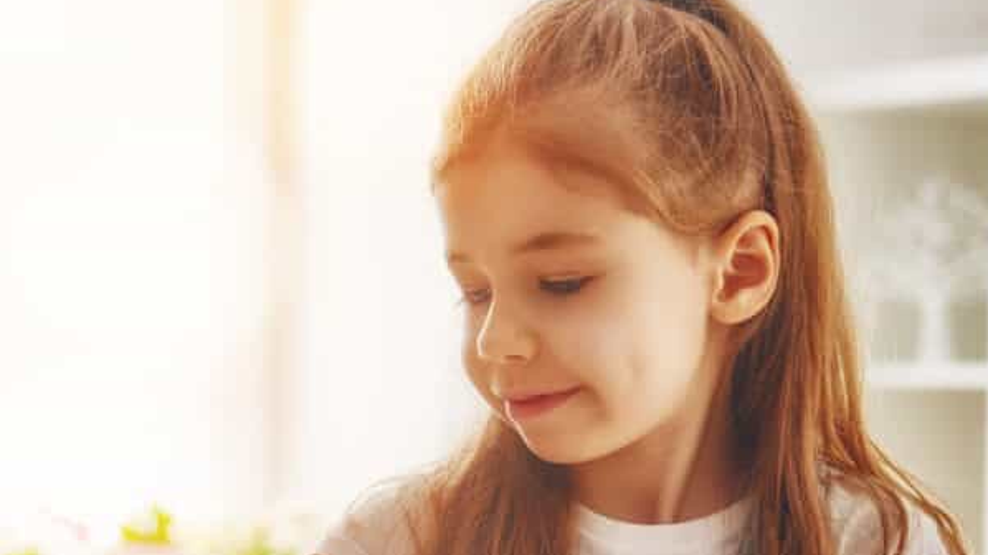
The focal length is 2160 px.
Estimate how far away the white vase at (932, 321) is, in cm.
303.7
